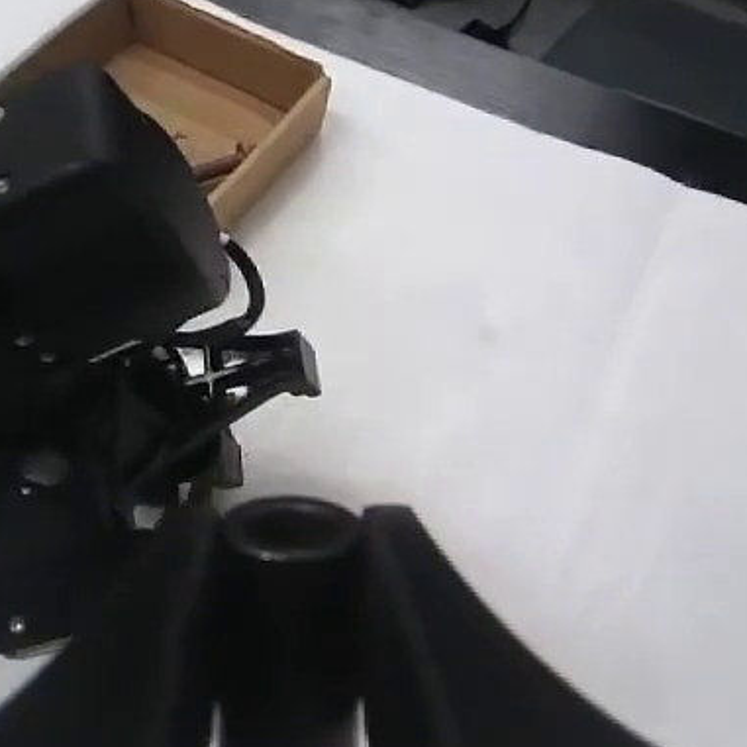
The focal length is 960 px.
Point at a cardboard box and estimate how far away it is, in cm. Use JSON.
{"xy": [295, 114], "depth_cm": 53.1}
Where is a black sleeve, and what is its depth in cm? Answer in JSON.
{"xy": [291, 687], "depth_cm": 10.6}
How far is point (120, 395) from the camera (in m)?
0.318
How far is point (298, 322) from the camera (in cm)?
50.0
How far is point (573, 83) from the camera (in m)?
0.623
